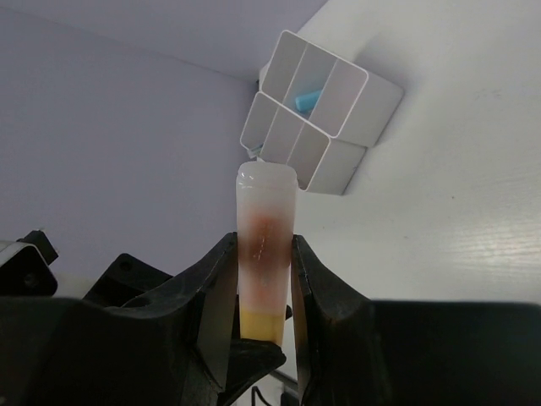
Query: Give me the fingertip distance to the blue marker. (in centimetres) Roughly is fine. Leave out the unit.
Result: 37
